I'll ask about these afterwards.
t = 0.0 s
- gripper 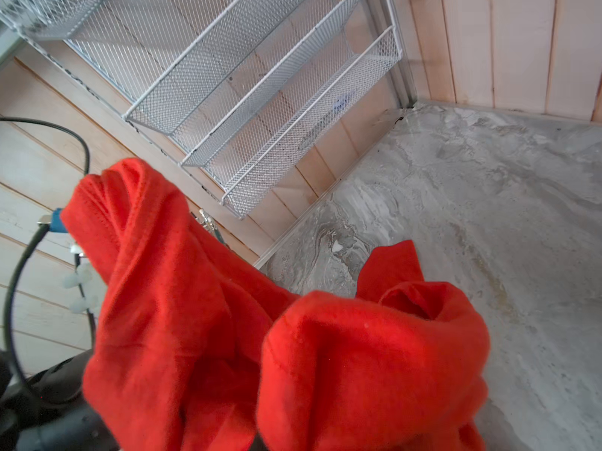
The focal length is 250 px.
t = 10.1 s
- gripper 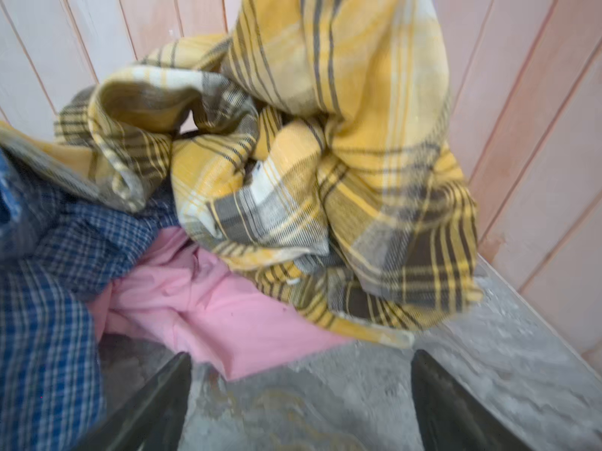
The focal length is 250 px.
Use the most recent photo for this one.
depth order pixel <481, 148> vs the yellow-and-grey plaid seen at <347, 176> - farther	pixel <481, 148>
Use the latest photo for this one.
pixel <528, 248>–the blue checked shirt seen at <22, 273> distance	0.417 metres
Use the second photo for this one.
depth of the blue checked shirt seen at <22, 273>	0.118 metres
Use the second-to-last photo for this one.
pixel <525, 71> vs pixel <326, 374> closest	pixel <326, 374>
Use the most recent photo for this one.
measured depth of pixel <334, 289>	0.198 metres
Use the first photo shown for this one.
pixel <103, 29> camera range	0.293 metres
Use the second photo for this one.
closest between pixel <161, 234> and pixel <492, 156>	pixel <161, 234>
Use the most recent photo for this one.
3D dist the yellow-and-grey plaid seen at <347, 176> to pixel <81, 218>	0.176 metres
